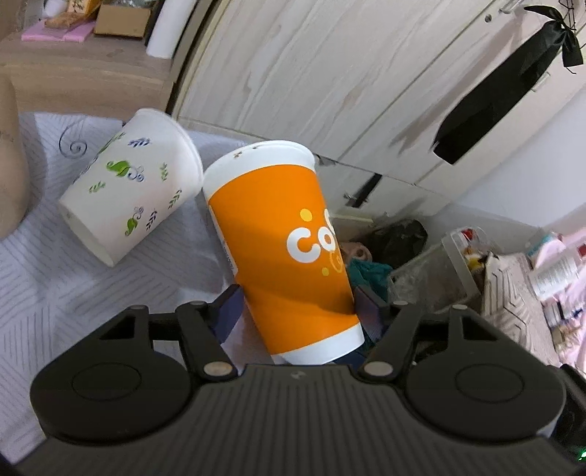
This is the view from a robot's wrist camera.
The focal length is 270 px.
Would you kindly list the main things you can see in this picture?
Two paper cups, black gripper fingers, a cabinet, a black ribbon, assorted clutter
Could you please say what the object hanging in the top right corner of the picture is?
It is a black ribbon or strap tied to a cabinet handle.
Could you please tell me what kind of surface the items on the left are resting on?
A light grey-blue cloth-like surface
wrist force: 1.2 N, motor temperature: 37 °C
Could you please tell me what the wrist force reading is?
1.2 N
Is the orange paper cup at (282,253) located more distant from the camera compared to the point at (218,240)? Yes or no?
no
